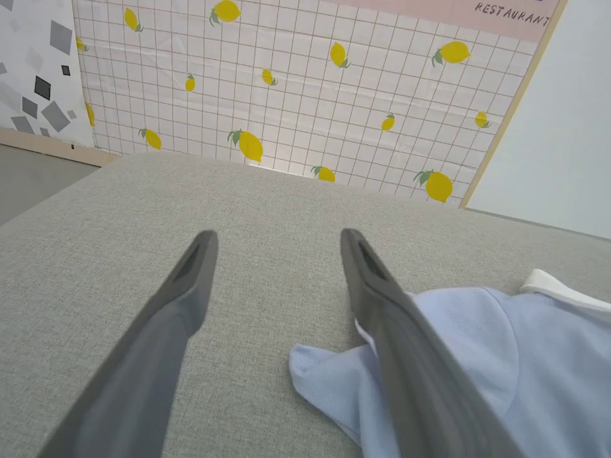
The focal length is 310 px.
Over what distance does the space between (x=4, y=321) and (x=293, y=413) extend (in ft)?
0.68

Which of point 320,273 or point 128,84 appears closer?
point 320,273

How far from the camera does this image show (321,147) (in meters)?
0.94

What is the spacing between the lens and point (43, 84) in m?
0.89

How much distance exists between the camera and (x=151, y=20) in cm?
77.8

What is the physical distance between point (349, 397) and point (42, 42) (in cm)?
124.5

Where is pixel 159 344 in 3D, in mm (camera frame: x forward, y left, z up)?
(65, 32, -26)

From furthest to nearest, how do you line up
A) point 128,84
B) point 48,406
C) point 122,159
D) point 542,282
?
point 128,84
point 122,159
point 542,282
point 48,406

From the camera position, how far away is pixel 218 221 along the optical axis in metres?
0.32

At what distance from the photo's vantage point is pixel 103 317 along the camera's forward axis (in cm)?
20.6

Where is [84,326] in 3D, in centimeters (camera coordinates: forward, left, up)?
(19.7, 15.3, -6.8)

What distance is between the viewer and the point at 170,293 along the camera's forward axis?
0.08 m

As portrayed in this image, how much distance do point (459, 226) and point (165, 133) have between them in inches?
35.38

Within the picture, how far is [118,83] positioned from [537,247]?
3.581ft

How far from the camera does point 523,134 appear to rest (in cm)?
104.3

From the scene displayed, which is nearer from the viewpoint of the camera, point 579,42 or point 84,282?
point 84,282

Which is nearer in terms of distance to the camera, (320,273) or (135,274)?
(135,274)

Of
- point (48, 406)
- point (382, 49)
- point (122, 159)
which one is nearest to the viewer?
point (48, 406)

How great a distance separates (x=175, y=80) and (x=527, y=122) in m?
1.09

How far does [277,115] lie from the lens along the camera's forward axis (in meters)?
0.90

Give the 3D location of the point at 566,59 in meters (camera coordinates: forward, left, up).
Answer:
(0.919, -0.740, 0.483)

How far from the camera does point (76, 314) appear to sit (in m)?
0.20

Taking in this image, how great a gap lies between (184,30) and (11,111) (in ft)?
2.49
